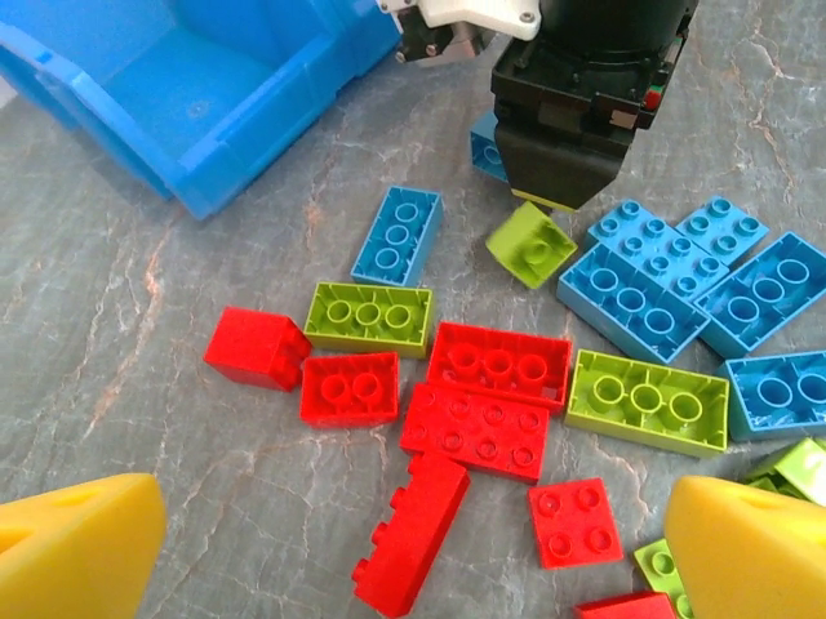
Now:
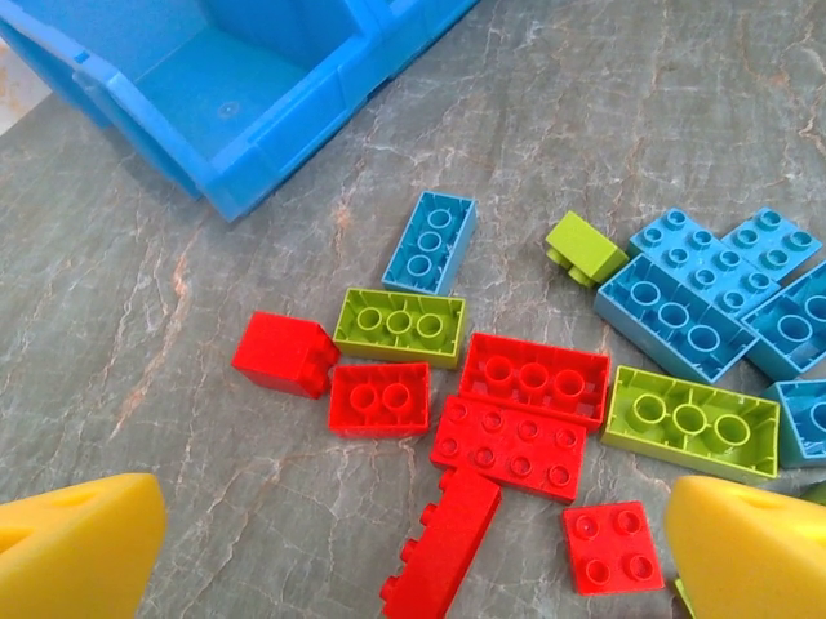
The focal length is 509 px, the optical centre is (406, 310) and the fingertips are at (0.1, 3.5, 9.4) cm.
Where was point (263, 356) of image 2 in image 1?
[235, 351]
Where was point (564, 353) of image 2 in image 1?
[528, 340]
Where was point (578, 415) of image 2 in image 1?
[542, 398]
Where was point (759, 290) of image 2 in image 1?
[710, 274]
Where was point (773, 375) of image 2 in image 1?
[724, 354]
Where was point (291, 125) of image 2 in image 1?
[258, 123]
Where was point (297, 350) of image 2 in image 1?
[268, 344]
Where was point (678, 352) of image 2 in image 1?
[635, 335]
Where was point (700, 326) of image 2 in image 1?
[656, 310]
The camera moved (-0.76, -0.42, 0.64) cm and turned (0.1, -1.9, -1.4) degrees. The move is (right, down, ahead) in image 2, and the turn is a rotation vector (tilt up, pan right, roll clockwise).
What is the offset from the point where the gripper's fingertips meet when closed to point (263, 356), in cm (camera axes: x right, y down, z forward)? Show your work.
In image 1: (235, 351)
Lens distortion: small, but the shift is too small to rely on once the turn is undone
Depth ~ 25.3 cm
Right of the camera = (x - centre x) * depth / focal length = (263 - 406) * 25.3 / 509 = -7.1 cm
Down from the camera = (y - centre y) * depth / focal length = (356 - 310) * 25.3 / 509 = 2.3 cm
From the fingertips = (right, down, depth) - fingertips = (-7.1, 2.3, 25.3) - (0.1, 3.5, 9.4) = (-7.2, -1.2, 15.9) cm
Is that point where the fingertips would close? no
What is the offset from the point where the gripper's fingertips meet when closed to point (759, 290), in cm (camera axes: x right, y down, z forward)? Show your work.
In image 1: (710, 274)
Lens distortion: small
Corrected for the turn = (710, 274) rotated by (-0.1, 1.9, 1.4) degrees = (734, 282)
Parallax in x = 734 - 759 = -25 px
Pixels from centre = 734 - 406 = 328 px
Depth = (focal length * move right - pixels from centre * move ahead) / parallax = (509 * (-0.76) - 328 * 0.64) / (-25) = (-386.84 - 209.92) / (-25) = -596.76 / (-25) = 23.9 cm
Right of the camera ~ 16.8 cm
Down from the camera ~ -0.9 cm
From the fingertips = (right, down, depth) - fingertips = (16.8, -0.9, 23.9) - (0.1, 3.5, 9.4) = (16.7, -4.4, 14.5) cm
Is that point where the fingertips would close? no
